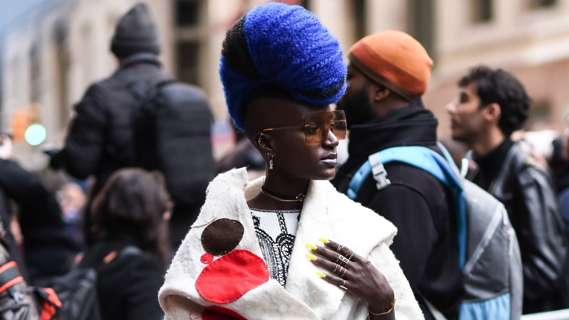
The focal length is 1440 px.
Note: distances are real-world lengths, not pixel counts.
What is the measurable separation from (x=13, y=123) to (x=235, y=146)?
39321 millimetres

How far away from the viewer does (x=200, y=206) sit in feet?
34.4

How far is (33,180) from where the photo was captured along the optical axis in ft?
34.9

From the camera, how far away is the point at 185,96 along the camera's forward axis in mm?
10422

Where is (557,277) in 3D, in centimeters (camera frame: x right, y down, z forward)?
(160, 69, 845)

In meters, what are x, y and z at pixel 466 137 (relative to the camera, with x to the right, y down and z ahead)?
(1.19, -0.15, 9.40)

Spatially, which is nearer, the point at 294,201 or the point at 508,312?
the point at 294,201

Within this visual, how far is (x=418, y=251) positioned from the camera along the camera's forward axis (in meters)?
5.73

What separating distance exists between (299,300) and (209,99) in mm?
55354

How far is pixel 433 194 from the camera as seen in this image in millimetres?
6113

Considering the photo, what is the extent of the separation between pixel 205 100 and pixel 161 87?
0.40m

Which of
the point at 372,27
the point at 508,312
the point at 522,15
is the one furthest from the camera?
the point at 372,27

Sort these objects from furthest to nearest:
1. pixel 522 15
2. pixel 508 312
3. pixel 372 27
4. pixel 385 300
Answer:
pixel 372 27 → pixel 522 15 → pixel 508 312 → pixel 385 300

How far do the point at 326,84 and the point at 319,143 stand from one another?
0.66ft

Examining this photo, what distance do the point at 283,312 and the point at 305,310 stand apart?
0.22 feet

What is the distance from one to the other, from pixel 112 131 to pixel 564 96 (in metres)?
19.4

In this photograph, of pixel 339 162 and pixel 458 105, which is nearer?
pixel 339 162

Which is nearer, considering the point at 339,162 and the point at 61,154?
the point at 339,162

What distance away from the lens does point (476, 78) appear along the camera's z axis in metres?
9.33

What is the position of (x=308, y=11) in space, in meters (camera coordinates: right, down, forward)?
(0.08, -0.50, 4.88)

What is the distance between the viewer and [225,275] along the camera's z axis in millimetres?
4527

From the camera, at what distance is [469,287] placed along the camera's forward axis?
21.6 ft

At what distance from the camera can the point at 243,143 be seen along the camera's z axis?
494 inches
